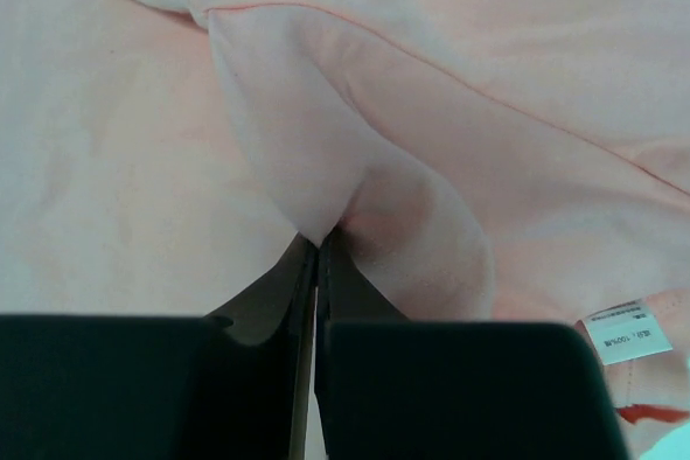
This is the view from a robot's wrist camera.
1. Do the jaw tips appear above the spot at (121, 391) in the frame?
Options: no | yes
yes
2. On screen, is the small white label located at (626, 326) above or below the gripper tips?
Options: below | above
below
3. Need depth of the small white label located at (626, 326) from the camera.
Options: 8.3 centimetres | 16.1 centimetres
16.1 centimetres
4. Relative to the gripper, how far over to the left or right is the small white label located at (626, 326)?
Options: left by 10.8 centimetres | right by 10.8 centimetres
right by 10.8 centimetres
